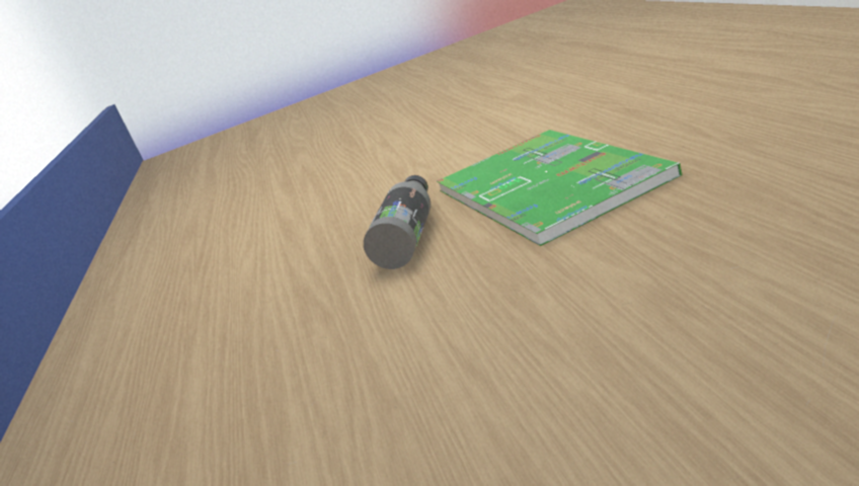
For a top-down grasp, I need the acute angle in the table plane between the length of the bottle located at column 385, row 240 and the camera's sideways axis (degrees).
80

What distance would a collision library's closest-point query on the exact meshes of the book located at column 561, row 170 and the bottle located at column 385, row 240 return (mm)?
22

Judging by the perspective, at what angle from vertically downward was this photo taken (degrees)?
67

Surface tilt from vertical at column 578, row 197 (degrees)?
90

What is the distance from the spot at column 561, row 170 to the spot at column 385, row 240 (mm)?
212

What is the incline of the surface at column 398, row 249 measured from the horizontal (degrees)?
90

